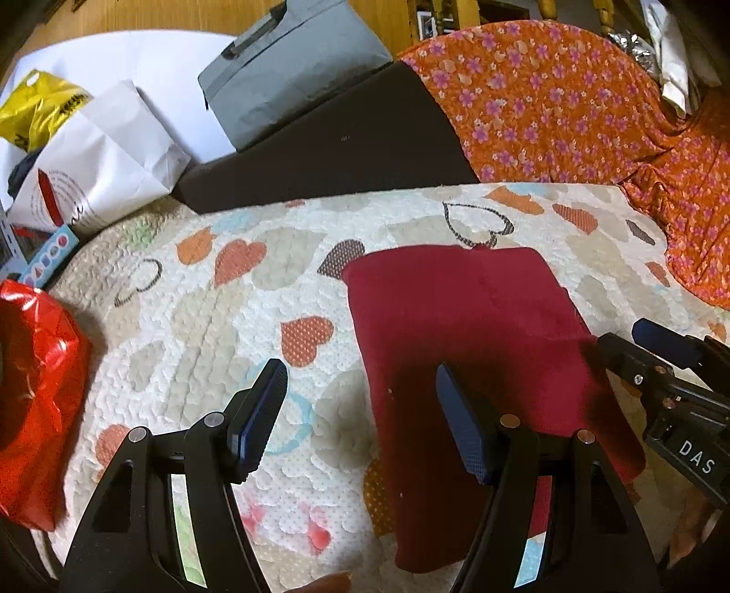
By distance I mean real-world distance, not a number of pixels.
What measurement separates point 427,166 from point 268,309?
1.253 feet

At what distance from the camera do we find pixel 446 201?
421mm

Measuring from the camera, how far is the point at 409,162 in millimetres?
467

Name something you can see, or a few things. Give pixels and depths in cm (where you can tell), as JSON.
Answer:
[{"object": "grey bag", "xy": [292, 73], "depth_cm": 37.1}, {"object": "red plastic bag", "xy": [32, 402]}, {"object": "orange flowered cloth", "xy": [570, 105]}, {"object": "dark block", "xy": [329, 151], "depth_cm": 46.0}, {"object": "heart-patterned quilt", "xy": [256, 319], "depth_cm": 29.7}, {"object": "dark red garment", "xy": [456, 329], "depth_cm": 18.4}]

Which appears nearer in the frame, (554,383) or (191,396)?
(554,383)

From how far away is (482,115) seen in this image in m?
0.39

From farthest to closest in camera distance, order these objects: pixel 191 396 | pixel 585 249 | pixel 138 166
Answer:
pixel 138 166 → pixel 585 249 → pixel 191 396

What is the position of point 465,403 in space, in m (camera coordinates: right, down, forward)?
(0.034, 0.035, 0.084)

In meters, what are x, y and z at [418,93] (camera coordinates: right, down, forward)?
(0.097, -0.350, 0.379)

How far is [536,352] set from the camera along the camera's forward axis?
158mm

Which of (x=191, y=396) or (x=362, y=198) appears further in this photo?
(x=362, y=198)

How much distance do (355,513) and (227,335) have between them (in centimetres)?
22.3

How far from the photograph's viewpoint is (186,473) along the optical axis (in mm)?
51

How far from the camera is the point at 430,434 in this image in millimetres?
140

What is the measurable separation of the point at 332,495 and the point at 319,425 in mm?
59

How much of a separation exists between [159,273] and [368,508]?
43.9cm

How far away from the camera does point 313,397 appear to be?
227 millimetres

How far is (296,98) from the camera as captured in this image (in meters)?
0.40
